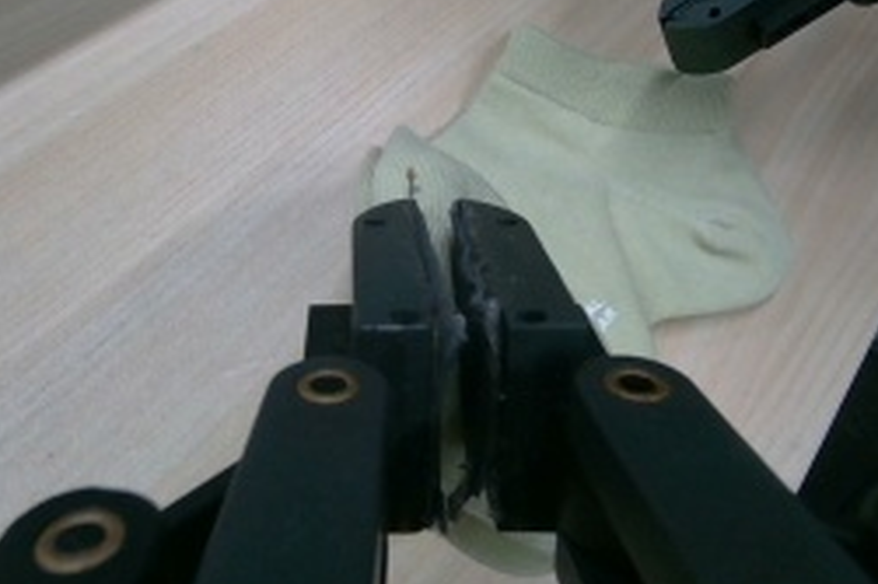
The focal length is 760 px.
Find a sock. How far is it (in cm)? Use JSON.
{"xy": [589, 141], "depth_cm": 22.5}
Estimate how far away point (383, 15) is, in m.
0.232
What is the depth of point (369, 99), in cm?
21.5
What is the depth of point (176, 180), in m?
0.189
